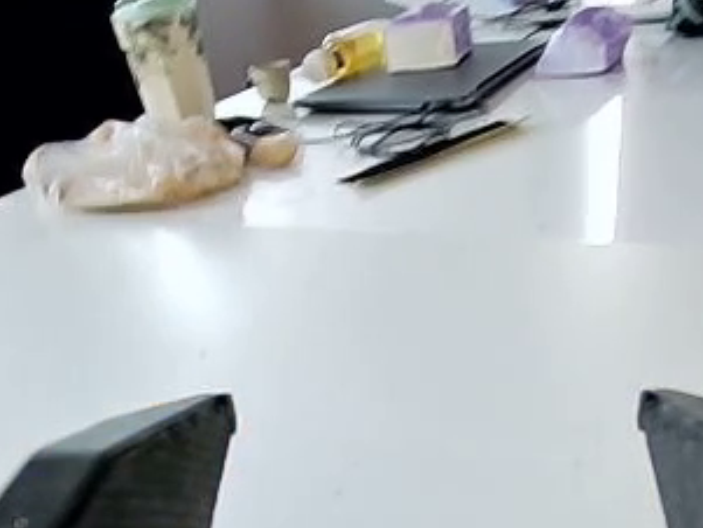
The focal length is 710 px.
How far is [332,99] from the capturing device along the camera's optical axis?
0.870 m

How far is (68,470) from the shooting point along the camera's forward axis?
72 mm

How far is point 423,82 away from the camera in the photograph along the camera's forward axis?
0.888 meters

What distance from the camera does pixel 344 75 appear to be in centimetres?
99.0

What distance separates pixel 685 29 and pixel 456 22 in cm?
31.7

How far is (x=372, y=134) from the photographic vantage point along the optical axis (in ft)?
2.520

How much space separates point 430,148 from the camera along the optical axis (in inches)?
26.88

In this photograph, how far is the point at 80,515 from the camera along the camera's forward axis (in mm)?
67

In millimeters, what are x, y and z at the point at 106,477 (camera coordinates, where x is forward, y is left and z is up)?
(71, 24, -21)

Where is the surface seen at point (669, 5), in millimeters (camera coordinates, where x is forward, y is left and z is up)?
(1060, -472, 383)

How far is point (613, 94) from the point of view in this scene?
77.1 cm

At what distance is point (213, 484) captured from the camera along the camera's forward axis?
97 mm

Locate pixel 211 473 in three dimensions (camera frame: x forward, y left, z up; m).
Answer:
(0.098, 0.019, -0.029)
